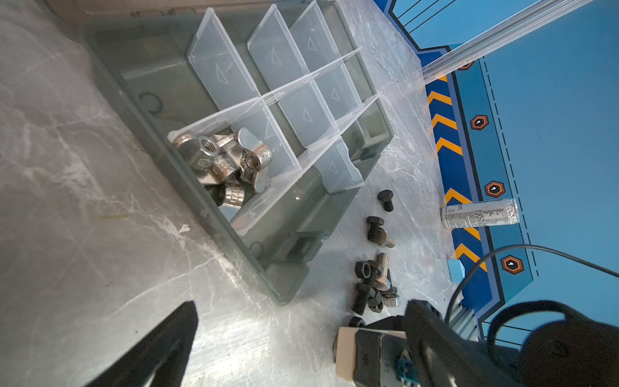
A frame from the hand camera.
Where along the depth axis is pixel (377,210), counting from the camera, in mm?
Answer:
368
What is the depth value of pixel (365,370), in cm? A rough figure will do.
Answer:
13
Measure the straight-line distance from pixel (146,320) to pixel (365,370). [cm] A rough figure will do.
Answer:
14
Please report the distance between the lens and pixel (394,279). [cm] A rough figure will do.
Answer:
37
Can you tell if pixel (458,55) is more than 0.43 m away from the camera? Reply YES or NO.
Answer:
YES
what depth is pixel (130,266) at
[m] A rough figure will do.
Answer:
0.14
